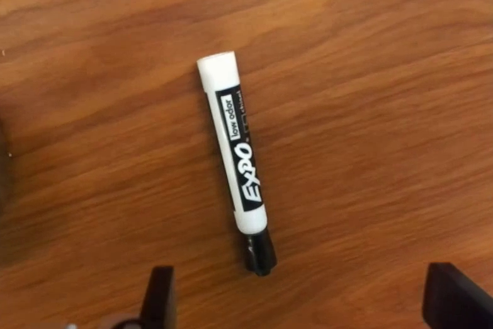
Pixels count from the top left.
Jaw opening for the marker? -> 0.6 inches
Give me the range from the camera to the marker. -> 8.5 inches
Determine the length of the marker. -> 4.7 inches
